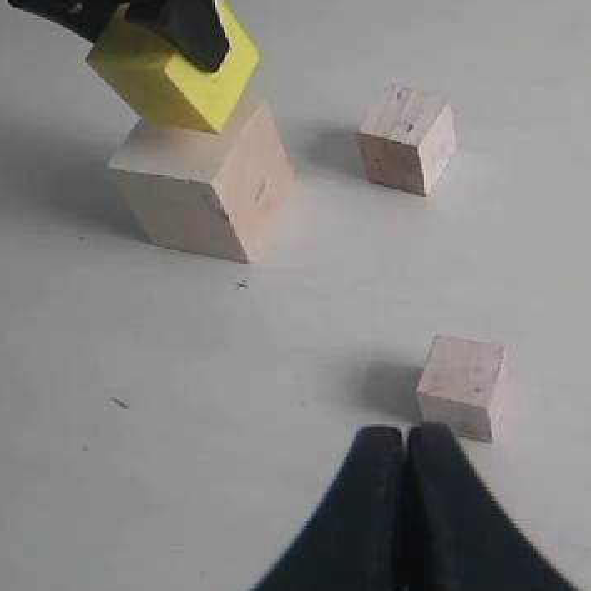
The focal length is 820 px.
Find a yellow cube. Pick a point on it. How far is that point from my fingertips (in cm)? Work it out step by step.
Where the fingertips would meet: pixel (405, 489), depth ≈ 12.0 cm
Yellow cube: pixel (169, 90), depth ≈ 45.6 cm
Forward = object depth - fingertip depth = 45.6 - 12.0 = 33.6 cm
Right of the fingertips ≈ -12.6 cm
Down from the fingertips ≈ -12.6 cm
Total distance = sqrt(forward^2 + right^2 + down^2) = sqrt(33.6^2 + (-12.6)^2 + (-12.6)^2) = 38.0 cm
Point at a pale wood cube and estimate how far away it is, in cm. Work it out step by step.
Pixel: (206, 194)
Opposite edges: (129, 205), (290, 171)
Size in pixels = sqrt((290 - 129)^2 + (205 - 171)^2) = 165 px
Real size ≈ 11.2 cm
Distance = focal length * real size / size in pixels = 820 * 11.2 / 165 = 55.7 cm
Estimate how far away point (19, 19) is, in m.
0.799
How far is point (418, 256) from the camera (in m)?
0.540
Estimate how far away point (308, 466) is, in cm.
45.9
